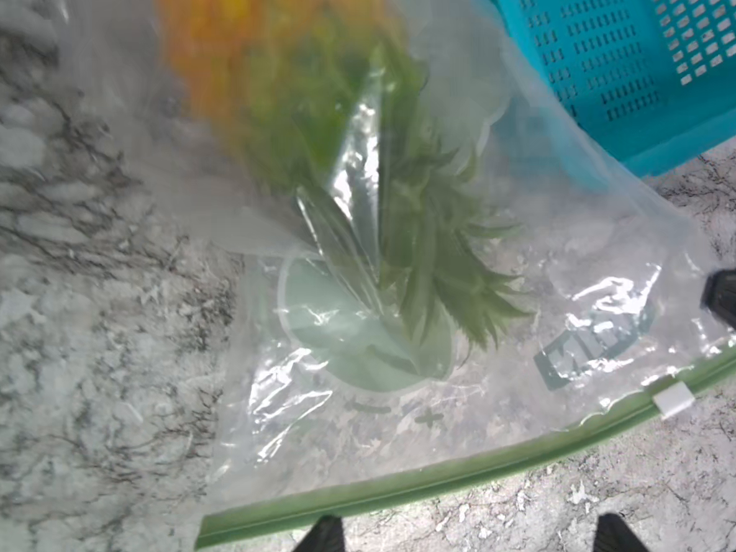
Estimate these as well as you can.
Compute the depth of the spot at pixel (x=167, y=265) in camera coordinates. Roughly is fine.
I'd estimate 28 centimetres.
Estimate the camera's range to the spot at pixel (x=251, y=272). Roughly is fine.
About 28 centimetres.
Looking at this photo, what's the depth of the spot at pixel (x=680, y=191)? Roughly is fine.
The spot at pixel (x=680, y=191) sits about 34 centimetres away.
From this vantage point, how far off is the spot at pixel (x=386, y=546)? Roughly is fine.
Somewhere near 28 centimetres.
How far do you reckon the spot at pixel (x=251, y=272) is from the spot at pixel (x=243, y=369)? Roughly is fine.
They're about 6 centimetres apart.
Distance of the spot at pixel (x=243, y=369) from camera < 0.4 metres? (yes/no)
Yes
